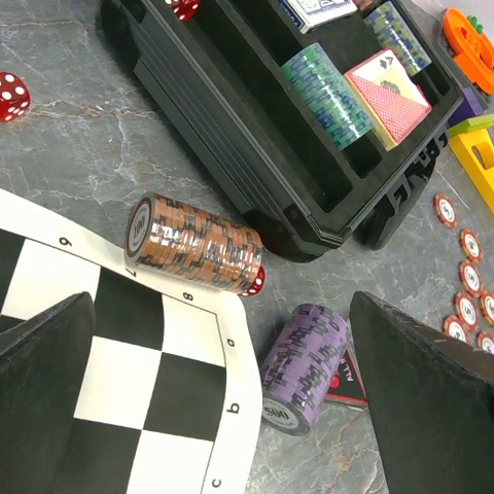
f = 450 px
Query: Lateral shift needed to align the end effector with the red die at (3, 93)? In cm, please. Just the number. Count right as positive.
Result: -10.6
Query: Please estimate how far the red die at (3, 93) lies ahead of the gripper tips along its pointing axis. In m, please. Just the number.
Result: 0.116
